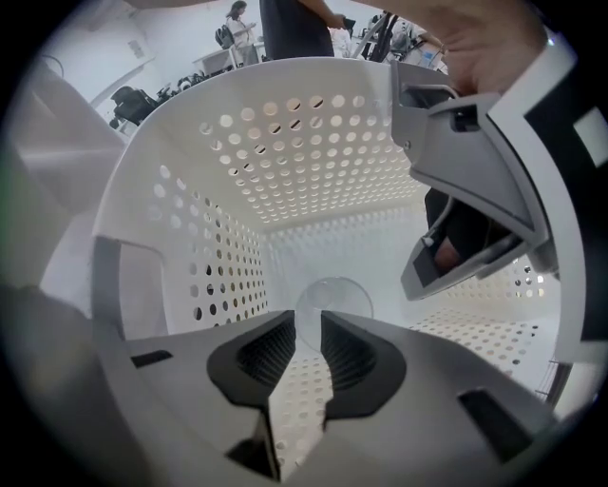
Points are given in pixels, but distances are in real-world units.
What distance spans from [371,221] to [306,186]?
0.144 m

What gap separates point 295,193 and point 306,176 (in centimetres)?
2.8

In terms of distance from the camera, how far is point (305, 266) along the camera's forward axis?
0.772 ft

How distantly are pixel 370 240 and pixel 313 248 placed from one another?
0.102 metres

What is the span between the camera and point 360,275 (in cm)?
22.9

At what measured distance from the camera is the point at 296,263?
236mm

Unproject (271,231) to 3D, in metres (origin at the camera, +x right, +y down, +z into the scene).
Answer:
(-0.060, -0.016, 0.236)

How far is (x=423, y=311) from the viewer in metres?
0.199

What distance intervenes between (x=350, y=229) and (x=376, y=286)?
0.107 m

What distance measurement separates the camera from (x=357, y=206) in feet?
0.744

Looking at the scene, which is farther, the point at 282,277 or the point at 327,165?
the point at 282,277

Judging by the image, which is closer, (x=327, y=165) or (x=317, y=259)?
(x=327, y=165)

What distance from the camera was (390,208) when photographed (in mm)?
242

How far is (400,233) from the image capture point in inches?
9.23

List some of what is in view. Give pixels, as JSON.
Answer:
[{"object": "clear plastic cup", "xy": [335, 301]}]

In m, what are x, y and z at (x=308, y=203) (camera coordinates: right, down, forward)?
(0.001, -0.053, 0.193)

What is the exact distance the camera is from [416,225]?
0.766 feet
